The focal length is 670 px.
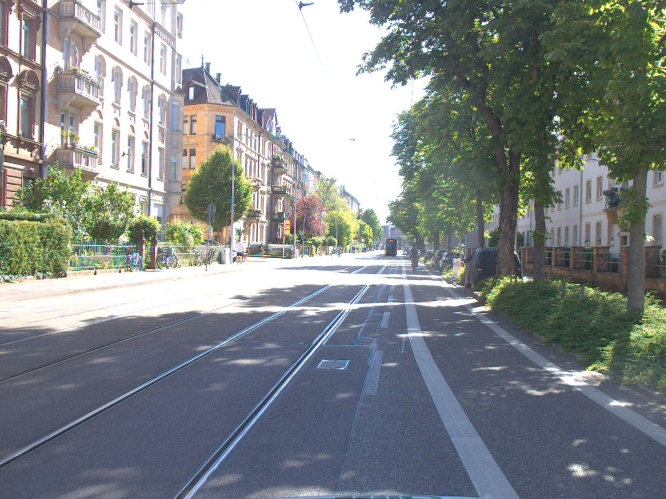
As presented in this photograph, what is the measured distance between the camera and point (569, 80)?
14.8 m

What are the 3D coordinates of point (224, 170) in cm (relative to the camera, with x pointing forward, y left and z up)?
(5782, 929, 649)

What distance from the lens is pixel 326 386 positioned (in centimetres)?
719

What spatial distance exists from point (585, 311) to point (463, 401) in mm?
5396

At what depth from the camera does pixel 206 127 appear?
7172 centimetres

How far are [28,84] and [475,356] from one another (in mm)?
30660

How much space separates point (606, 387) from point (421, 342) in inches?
141

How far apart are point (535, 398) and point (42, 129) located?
33483 millimetres

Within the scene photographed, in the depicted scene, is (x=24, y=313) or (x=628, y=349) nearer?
(x=628, y=349)

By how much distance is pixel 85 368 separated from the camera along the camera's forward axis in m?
7.99

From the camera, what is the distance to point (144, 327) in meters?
11.7

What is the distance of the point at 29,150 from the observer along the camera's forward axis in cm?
3361

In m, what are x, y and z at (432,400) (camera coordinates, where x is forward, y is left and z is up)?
(6.64, -0.98, -1.43)

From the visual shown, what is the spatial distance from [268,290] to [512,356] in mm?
12255

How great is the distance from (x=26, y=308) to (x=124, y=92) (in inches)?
1291

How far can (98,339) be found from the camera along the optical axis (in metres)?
10.2

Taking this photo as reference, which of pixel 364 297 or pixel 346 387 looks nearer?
pixel 346 387

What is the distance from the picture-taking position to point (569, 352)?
398 inches

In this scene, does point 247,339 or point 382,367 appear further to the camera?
point 247,339

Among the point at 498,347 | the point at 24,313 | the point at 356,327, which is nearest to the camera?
the point at 498,347

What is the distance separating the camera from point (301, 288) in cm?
2210

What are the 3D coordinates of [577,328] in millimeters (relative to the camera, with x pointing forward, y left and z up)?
(10706, -3934, -1209)

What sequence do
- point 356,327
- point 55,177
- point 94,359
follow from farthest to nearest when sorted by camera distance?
point 55,177 → point 356,327 → point 94,359
